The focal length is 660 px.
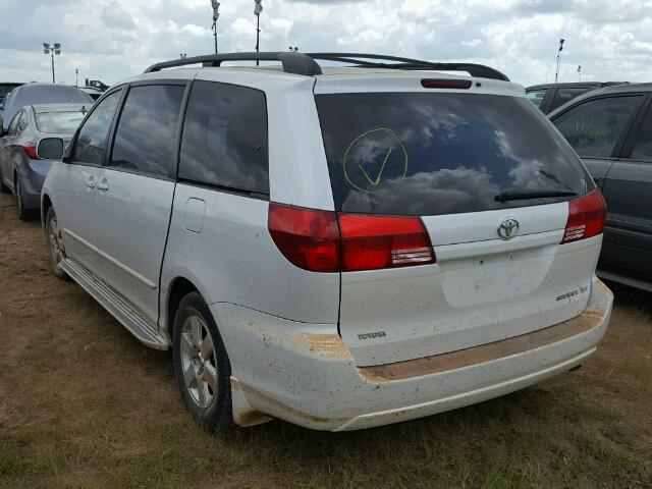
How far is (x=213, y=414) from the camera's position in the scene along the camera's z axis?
3.00m

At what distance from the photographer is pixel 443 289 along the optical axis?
101 inches

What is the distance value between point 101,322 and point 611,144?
4.06m

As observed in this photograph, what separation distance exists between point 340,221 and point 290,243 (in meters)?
0.20

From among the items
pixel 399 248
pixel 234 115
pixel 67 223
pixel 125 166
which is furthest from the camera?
pixel 67 223

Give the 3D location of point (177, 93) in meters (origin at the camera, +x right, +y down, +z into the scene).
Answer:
(-0.78, -0.79, 3.48)

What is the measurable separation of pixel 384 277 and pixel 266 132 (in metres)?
0.78

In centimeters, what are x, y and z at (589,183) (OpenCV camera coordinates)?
(125, -29, 315)

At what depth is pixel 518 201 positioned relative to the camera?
2.75 metres

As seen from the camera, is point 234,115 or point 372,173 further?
point 234,115

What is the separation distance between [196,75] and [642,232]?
3305 mm

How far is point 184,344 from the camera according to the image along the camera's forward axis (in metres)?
3.28

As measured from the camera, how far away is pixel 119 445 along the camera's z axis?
3033 millimetres

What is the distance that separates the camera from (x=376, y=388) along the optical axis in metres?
2.43

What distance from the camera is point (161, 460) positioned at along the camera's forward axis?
287 centimetres

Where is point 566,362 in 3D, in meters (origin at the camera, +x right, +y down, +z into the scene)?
(1.08, 0.53, 2.97)

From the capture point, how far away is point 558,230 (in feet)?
9.38

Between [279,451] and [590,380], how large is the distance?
190 cm

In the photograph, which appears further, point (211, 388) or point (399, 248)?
point (211, 388)

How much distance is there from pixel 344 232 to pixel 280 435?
1.20m

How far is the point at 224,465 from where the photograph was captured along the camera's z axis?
2877 mm

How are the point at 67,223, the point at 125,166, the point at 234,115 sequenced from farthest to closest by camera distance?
the point at 67,223
the point at 125,166
the point at 234,115

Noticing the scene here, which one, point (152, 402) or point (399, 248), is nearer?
point (399, 248)
